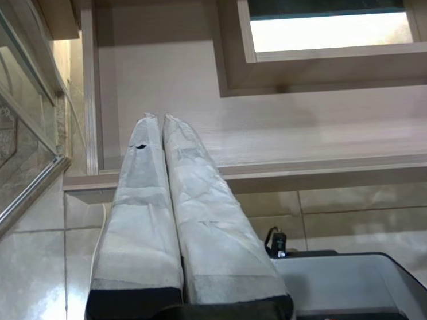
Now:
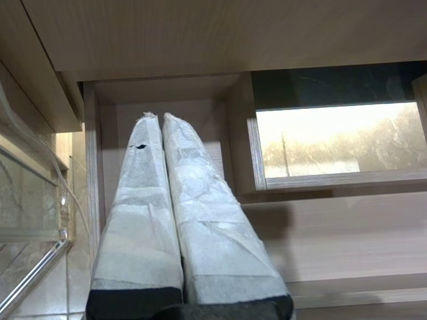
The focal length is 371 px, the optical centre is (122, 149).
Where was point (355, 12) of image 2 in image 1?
out of view
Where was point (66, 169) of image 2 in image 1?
[64, 91]
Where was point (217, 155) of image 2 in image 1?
[210, 53]
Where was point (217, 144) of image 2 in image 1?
[210, 42]
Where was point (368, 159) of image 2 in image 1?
hidden
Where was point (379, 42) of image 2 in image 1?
out of view
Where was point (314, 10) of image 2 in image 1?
out of view
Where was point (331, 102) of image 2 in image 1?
[321, 10]
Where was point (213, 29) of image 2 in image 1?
out of view
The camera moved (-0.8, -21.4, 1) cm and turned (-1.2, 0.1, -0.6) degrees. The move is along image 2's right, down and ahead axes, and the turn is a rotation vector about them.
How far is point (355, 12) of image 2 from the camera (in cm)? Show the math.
Match in image 1: out of view, so can't triangulate
Depth by eye ≈ 40.1 cm
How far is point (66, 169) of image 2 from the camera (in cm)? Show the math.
Match in image 1: (64, 91)
Lens distortion: small
Corrected for the turn = (64, 91) rotated by (1.2, -0.1, 0.6) degrees = (64, 82)
Shift in y = 82 - 169 = -87 px
Pixels from centre = 82 - 149 = -67 px
Depth = (focal length * move down - pixels from centre * move ahead) / shift = (371 * (-21.4) - (-67) * 1) / (-87) = (-7939.4 - (-67)) / (-87) = -7872.4 / (-87) = 90.5 cm
